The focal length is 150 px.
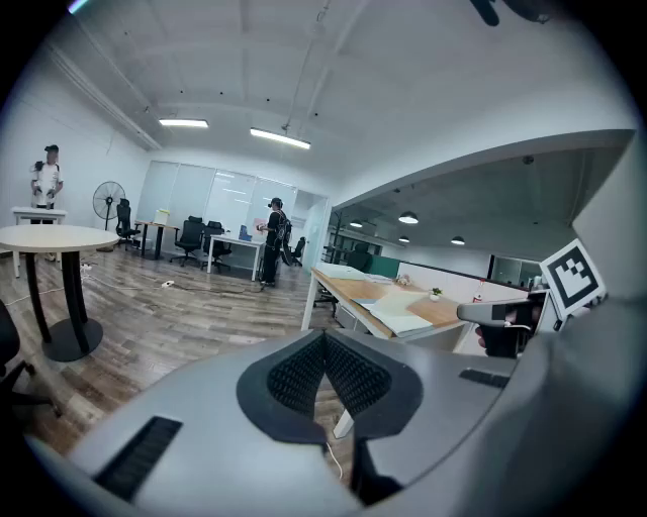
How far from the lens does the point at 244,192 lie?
331.2cm

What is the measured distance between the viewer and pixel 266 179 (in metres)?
3.419

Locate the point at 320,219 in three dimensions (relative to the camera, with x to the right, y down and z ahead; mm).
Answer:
(-16, -985, 4177)

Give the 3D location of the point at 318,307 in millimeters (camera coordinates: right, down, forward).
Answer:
(-40, 819, 2298)

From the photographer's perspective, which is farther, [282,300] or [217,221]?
[217,221]

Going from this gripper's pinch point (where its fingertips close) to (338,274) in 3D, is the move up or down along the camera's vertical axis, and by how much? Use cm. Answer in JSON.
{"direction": "down", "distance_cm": 8.0}

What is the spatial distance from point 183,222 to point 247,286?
2.403 m

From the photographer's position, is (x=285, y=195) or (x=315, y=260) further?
(x=315, y=260)

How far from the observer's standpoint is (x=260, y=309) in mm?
1804

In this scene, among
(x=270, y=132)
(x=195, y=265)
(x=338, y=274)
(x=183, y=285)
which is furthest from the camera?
(x=195, y=265)

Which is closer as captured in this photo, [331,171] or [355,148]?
[355,148]

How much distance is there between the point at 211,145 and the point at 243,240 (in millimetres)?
2695

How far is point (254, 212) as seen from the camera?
11.361 feet

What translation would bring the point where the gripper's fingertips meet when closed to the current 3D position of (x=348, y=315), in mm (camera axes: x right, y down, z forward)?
(312, 674, 1630)

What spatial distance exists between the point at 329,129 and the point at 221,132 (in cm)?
265.4

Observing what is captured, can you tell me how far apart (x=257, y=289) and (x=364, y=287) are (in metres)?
2.057

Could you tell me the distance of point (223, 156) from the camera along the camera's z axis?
9.714 feet

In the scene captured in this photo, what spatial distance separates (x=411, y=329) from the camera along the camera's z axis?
416 mm

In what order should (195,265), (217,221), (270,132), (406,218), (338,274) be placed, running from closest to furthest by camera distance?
(338,274) → (270,132) → (195,265) → (217,221) → (406,218)

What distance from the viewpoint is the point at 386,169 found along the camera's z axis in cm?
217.9

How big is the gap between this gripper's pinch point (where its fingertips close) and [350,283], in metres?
0.893

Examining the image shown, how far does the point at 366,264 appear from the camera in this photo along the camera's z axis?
2.198 m

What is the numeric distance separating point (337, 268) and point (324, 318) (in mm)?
1133

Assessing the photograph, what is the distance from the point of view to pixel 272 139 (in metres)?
3.204

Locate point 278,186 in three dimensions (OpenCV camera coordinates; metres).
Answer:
(-1.081, -1.732, 3.581)

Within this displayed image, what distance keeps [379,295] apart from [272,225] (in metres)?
2.237

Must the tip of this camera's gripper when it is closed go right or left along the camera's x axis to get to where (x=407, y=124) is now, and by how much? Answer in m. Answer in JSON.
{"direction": "right", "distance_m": 1.307}
